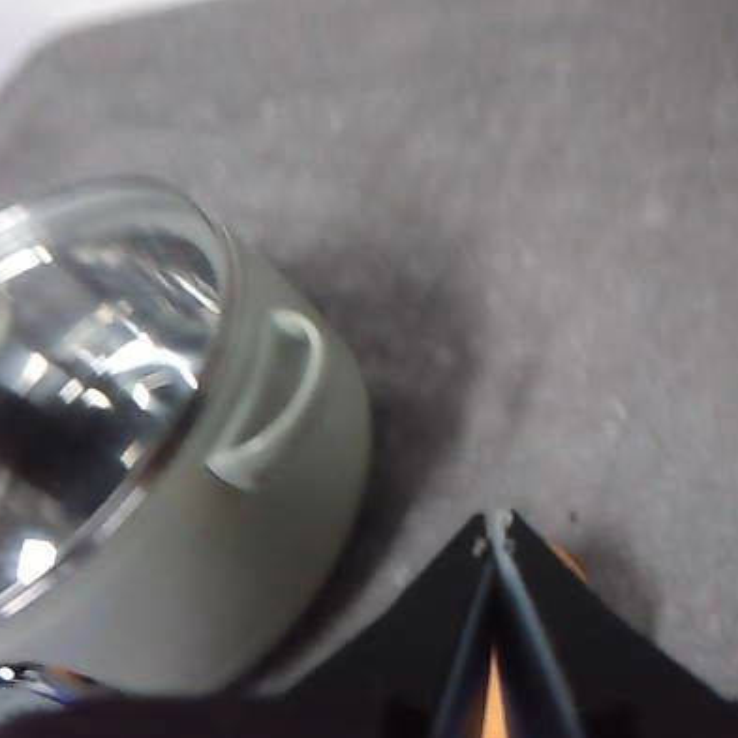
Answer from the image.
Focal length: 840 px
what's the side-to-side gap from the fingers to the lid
Probably 227 mm to the left.
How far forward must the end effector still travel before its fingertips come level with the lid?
293 mm.
